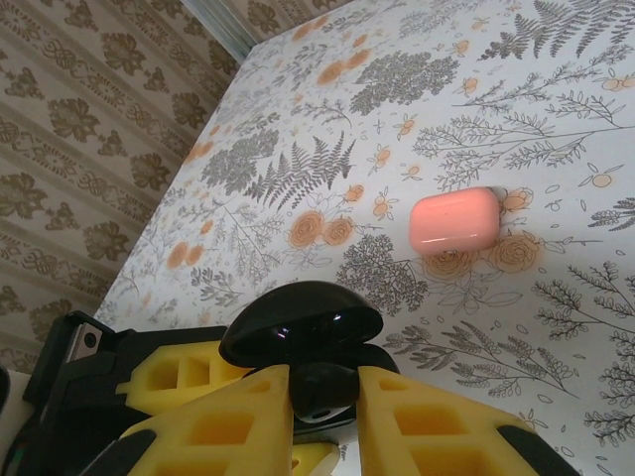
Pixel [292, 361] lies at roughly 11.2 centimetres from the camera.
Pixel [100, 77] has a depth from the camera of 61.6 centimetres.
Given pixel [568, 287] and pixel [357, 40], the farther one from the lens is pixel [357, 40].
Pixel [239, 103] appears at a camera distance of 63.3 centimetres.
As the crow flies, pixel [568, 287] to pixel [357, 40] is 41.0 centimetres.
